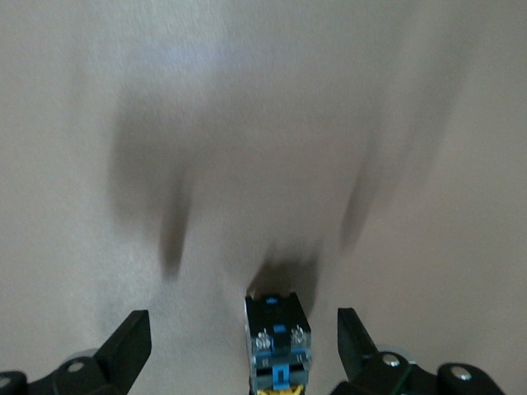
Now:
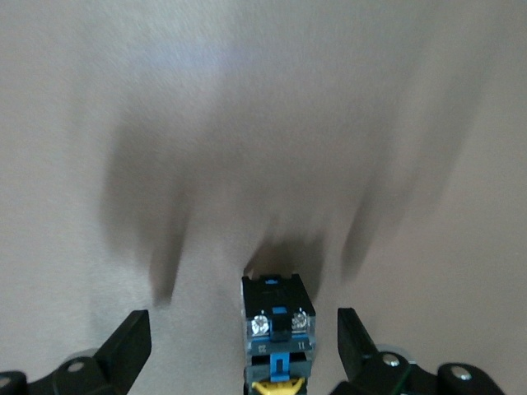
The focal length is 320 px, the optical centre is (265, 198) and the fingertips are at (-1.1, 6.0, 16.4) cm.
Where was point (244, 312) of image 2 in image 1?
[248, 329]
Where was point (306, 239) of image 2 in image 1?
[302, 261]
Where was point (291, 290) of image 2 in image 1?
[289, 308]
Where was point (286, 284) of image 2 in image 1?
[284, 302]
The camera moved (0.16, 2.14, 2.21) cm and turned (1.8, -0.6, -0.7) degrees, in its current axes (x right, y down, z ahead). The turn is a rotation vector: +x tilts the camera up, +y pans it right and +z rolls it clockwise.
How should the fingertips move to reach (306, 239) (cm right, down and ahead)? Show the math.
Match in image 1: (302, 261)
Lens distortion: small
With the camera's turn undone = (302, 261) rotated by (-1.8, 0.6, 0.7) degrees = (305, 272)
Shift in y = 272 - 239 = 33 px
Pixels from centre = 272 - 198 = 74 px
Depth = (focal length · move down - pixels from centre · move ahead) / shift = (320 · 2.14 - 74 · 2.21) / 33 = (684.8 - 163.54) / 33 = 521.26 / 33 = 15.8 cm
Right of the camera = (x - centre x) · depth / focal length = (306 - 265) · 15.8 / 320 = 2.0 cm
Down from the camera = (y - centre y) · depth / focal length = (239 - 198) · 15.8 / 320 = 2.0 cm
From the fingertips = (right, down, depth) - fingertips = (2.0, 2.0, 15.8) - (-1.1, 6.0, 16.4) = (3.1, -4.0, -0.6) cm
If I closed now, would that point be between the fingertips? no
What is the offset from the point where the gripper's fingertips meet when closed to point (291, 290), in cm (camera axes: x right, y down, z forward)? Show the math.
Match in image 1: (289, 308)
Lens distortion: small
With the camera's turn undone = (289, 308) rotated by (-1.8, 0.6, 0.7) degrees = (291, 320)
Shift in y = 320 - 290 = 30 px
Pixels from centre = 320 - 198 = 122 px
Depth = (focal length · move down - pixels from centre · move ahead) / shift = (320 · 2.14 - 122 · 2.21) / 30 = (684.8 - 269.62) / 30 = 415.18 / 30 = 13.8 cm
Right of the camera = (x - centre x) · depth / focal length = (291 - 265) · 13.8 / 320 = 1.1 cm
Down from the camera = (y - centre y) · depth / focal length = (290 - 198) · 13.8 / 320 = 4.0 cm
From the fingertips = (right, down, depth) - fingertips = (1.1, 4.0, 13.8) - (-1.1, 6.0, 16.4) = (2.2, -2.0, -2.6) cm
If I closed now, would that point be between the fingertips? no
